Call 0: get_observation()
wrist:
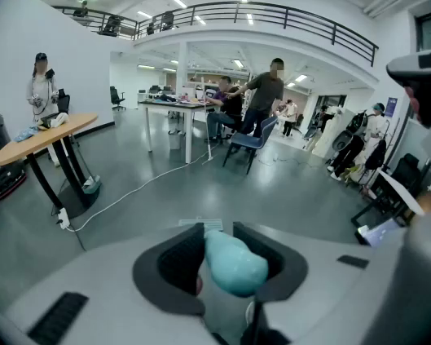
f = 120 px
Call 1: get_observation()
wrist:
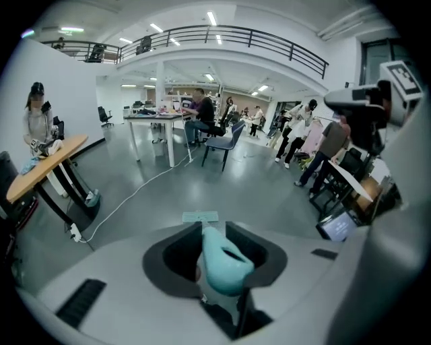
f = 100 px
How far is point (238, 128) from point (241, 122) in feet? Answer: Approx. 0.8 ft
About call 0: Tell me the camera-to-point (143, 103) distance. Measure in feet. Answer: Approx. 4.3 ft
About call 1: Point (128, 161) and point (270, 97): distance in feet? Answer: Approx. 25.7 ft
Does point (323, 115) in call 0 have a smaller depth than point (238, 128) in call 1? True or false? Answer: False
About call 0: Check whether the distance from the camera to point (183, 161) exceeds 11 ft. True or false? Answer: False
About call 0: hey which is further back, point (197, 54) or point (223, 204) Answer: Point (197, 54)
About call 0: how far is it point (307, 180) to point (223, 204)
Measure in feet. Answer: Approx. 5.0 ft
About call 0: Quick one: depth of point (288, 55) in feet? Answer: Approx. 7.9 ft
